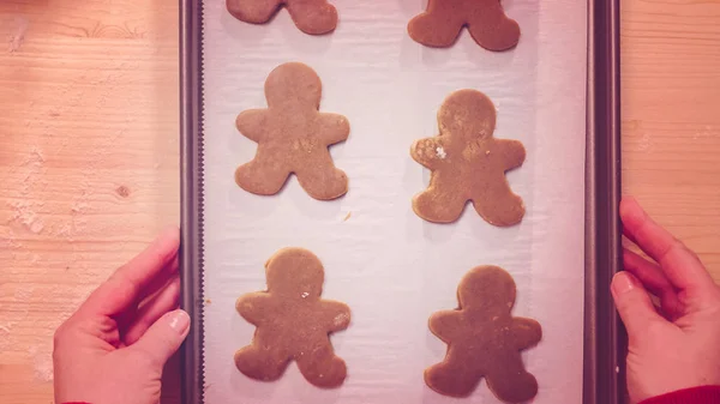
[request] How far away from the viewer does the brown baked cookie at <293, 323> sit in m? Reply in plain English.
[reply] From the viewpoint of this photo, the brown baked cookie at <293, 323> is 0.620m away.
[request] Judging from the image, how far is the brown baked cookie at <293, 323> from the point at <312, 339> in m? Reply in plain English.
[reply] The estimated distance from the point at <312, 339> to the brown baked cookie at <293, 323> is 0.017m.
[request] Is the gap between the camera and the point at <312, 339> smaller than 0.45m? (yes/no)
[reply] no
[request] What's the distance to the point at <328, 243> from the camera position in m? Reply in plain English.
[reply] The point at <328, 243> sits 0.629m from the camera.
